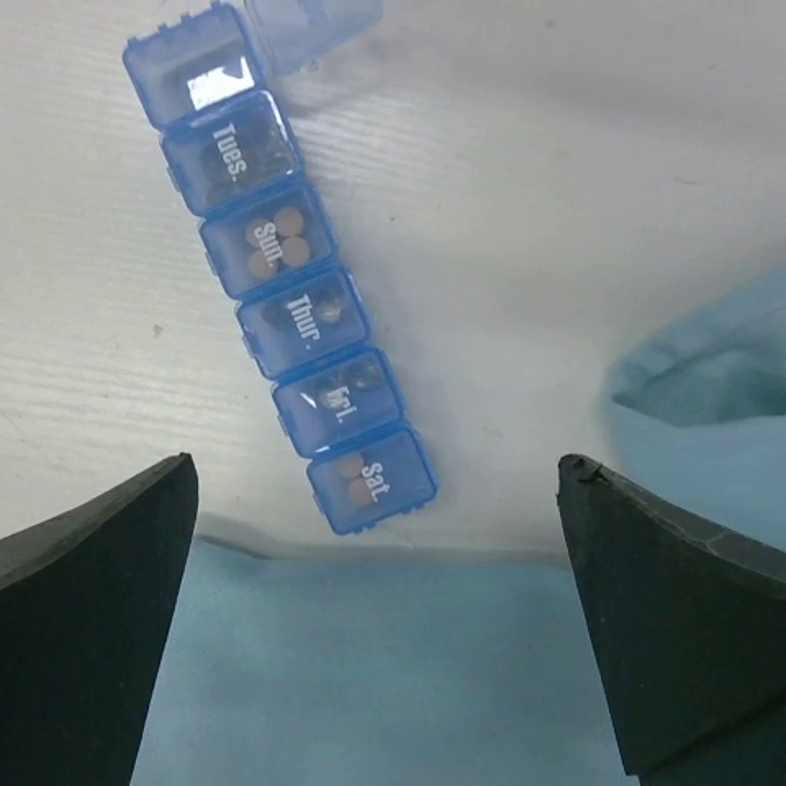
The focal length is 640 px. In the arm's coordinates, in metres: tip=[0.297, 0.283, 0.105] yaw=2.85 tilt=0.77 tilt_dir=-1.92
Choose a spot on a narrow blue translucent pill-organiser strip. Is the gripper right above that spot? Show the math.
Narrow blue translucent pill-organiser strip: at (197, 72)
Going straight down, the gripper lands at: (367, 424)
Error right in the picture ≈ -0.052 m
Error up in the picture ≈ 0.110 m
Picture right, in the arm's axes = (cos(yaw), sin(yaw)) = (cos(2.85), sin(2.85)) = (-0.958, 0.287)
Picture up, in the arm's axes = (-sin(yaw), cos(yaw)) = (-0.287, -0.958)
Move = error right × picture right + error up × picture up = -0.052 × (-0.958, 0.287) + 0.110 × (-0.287, -0.958) = (0.018, -0.120) m
New position = tip + move = (0.297, 0.283) + (0.018, -0.120) = (0.315, 0.163) m
Distance to move = √(0.018² + (-0.120)²) = 0.121 m
Lined up (within 0.02 m)? 0.121 ≥ 0.02, so no
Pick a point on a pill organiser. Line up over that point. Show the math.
Pill organiser: at (382, 478)
Going straight down, the gripper lands at: (367, 424)
Error right in the picture ≈ 0.005 m
Error up in the picture ≈ -0.018 m
Picture right, in the arm's axes = (cos(yaw), sin(yaw)) = (cos(2.85), sin(2.85)) = (-0.958, 0.287)
Picture up, in the arm's axes = (-sin(yaw), cos(yaw)) = (-0.287, -0.958)
Move = error right × picture right + error up × picture up = 0.005 × (-0.958, 0.287) + (-0.018) × (-0.287, -0.958) = (0.000, 0.019) m
New position = tip + move = (0.297, 0.283) + (0.000, 0.019) = (0.297, 0.302) m
Distance to move = √(0.000² + 0.019²) = 0.019 m
Lined up before moving (within 0.02 m)? 0.019 < 0.02, so yes
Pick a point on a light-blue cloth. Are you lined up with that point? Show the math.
Light-blue cloth: at (757, 416)
Going straight down, the gripper lands at: (367, 424)
Error right in the picture ≈ 0.132 m
Error up in the picture ≈ 0.002 m
Picture right, in the arm's axes = (cos(yaw), sin(yaw)) = (cos(2.85), sin(2.85)) = (-0.958, 0.287)
Picture up, in the arm's axes = (-sin(yaw), cos(yaw)) = (-0.287, -0.958)
Move = error right × picture right + error up × picture up = 0.132 × (-0.958, 0.287) + 0.002 × (-0.287, -0.958) = (-0.127, 0.036) m
New position = tip + move = (0.297, 0.283) + (-0.127, 0.036) = (0.170, 0.319) m
Distance to move = √((-0.127)² + 0.036²) = 0.132 m
Lined up (within 0.02 m)? 0.132 ≥ 0.02, so no
